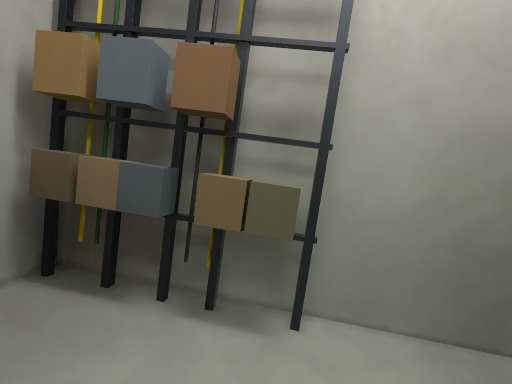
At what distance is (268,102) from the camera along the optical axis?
1.924m

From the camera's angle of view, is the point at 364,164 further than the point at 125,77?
Yes

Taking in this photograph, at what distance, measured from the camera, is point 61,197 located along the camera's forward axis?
168.1 cm

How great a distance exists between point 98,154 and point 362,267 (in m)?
2.180

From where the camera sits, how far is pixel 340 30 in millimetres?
1608

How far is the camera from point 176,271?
6.952 feet

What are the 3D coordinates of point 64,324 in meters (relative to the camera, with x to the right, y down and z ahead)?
(-1.085, 0.750, 1.529)

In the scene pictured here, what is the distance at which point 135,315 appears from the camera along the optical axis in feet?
5.594

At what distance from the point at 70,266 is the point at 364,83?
267.6 cm

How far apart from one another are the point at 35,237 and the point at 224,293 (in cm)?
148.9

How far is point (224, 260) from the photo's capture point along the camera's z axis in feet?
6.750

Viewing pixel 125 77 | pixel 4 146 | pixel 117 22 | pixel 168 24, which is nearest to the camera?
pixel 125 77

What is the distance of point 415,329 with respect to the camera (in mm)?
1900

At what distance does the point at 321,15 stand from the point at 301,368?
2187 millimetres

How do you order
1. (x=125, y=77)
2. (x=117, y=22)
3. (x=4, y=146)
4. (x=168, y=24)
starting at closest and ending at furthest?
(x=125, y=77) < (x=4, y=146) < (x=117, y=22) < (x=168, y=24)

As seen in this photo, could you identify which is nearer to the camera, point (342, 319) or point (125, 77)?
point (125, 77)

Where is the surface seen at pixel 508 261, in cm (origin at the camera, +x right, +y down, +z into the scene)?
(166.9, 45.9, 178.4)

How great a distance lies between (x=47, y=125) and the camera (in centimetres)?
199.6

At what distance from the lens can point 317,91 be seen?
187.2 cm

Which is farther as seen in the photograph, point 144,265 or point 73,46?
point 144,265

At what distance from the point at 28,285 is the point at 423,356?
2668 mm

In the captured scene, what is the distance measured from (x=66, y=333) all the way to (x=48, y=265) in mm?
790

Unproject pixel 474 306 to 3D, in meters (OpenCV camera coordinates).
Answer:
(1.484, 0.778, 1.834)
